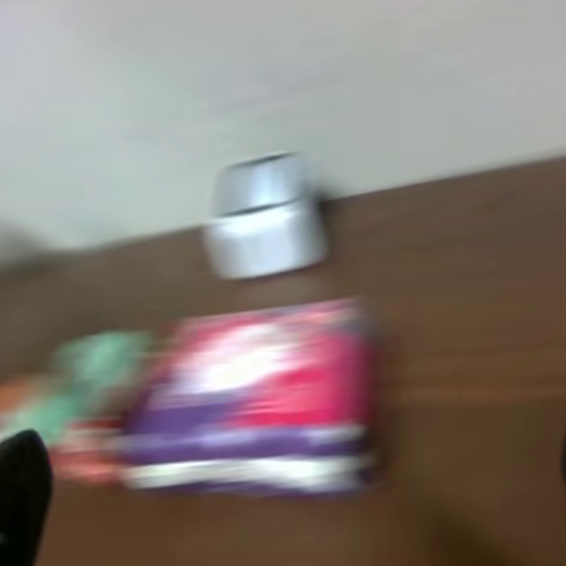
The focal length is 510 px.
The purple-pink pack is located 18 centimeters from the end effector's fingertips.
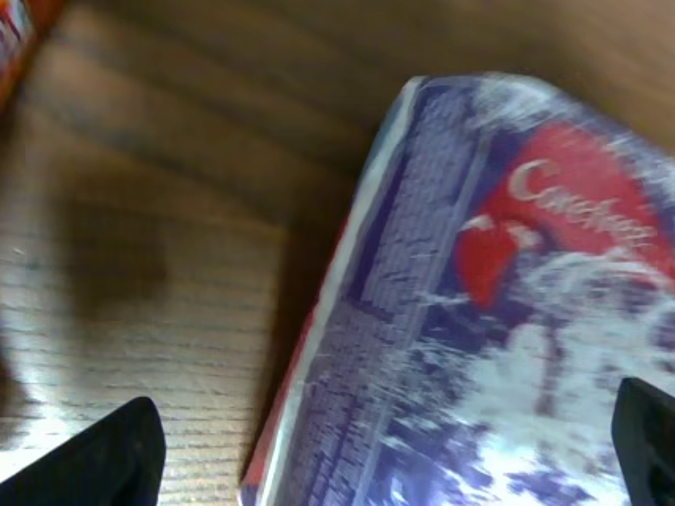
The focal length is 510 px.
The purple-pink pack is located 5 centimeters from the end effector's fingertips.
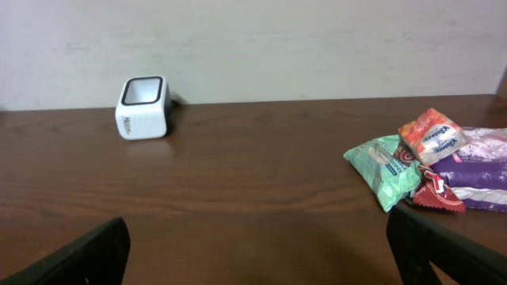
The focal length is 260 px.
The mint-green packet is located 27 centimeters from the end effector's fingertips.
